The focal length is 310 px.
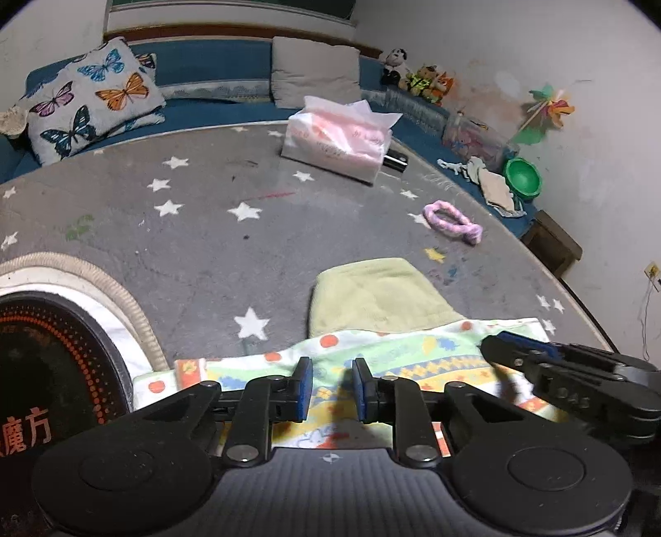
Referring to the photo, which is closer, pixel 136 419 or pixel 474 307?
pixel 136 419

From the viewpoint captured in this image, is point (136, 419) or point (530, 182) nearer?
point (136, 419)

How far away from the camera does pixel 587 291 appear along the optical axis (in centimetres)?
133.0

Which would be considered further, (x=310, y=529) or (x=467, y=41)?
(x=467, y=41)

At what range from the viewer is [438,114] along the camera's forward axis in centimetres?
159.6

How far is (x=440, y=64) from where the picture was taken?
160.9 cm

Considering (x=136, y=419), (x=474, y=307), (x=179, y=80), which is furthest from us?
(x=179, y=80)

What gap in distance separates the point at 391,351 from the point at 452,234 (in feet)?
0.711

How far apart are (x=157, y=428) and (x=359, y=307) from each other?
0.156 meters

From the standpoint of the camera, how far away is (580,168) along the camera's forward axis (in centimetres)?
116.8

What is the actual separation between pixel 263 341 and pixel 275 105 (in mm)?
1673

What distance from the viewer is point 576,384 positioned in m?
0.115

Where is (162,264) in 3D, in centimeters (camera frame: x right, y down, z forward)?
(-12.5, -1.9, 20.4)

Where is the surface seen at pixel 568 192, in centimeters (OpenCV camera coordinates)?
(132.6, -54.7, 128.3)

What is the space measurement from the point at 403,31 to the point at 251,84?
1.321 meters

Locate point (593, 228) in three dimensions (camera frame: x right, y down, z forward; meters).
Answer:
(1.435, -0.342, 1.213)

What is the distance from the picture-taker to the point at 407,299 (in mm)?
219

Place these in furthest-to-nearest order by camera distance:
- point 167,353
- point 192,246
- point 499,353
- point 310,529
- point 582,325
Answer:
point 582,325 > point 192,246 > point 499,353 > point 167,353 > point 310,529

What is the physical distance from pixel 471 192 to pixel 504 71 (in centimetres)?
96.6

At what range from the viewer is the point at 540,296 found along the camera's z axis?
31.4 cm

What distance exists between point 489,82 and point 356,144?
6.003 feet

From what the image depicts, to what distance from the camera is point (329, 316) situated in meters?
0.196

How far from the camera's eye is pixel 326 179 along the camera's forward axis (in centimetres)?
34.2
